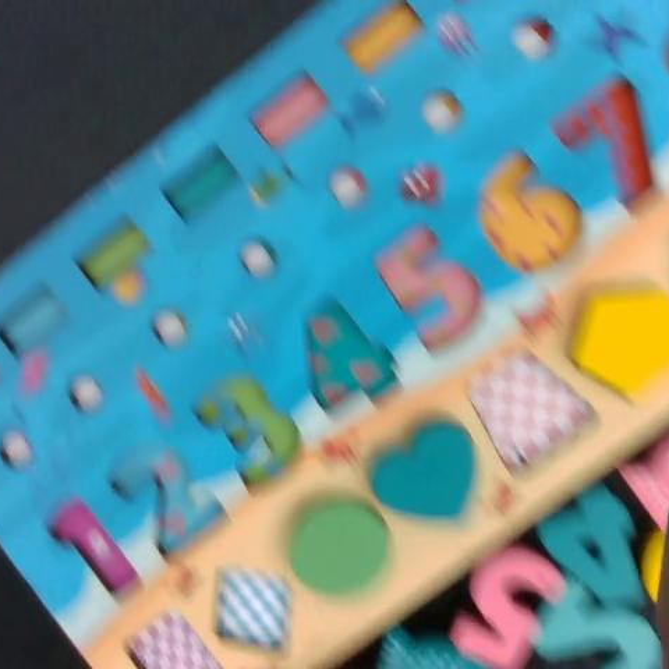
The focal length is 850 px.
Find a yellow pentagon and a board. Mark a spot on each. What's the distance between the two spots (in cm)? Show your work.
Yellow pentagon: pixel (629, 340), depth ≈ 27.1 cm
Board: pixel (340, 278), depth ≈ 28.3 cm
Gap in the image plane ≈ 9.5 cm
Depth gap = 28.3 - 27.1 = 1.2 cm
Total distance = √(gap in the image plane² + depth gap²) = √(9.5² + 1.2²) = 9.6 cm
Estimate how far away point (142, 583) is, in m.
0.297
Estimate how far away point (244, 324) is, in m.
0.292
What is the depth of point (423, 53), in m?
0.281
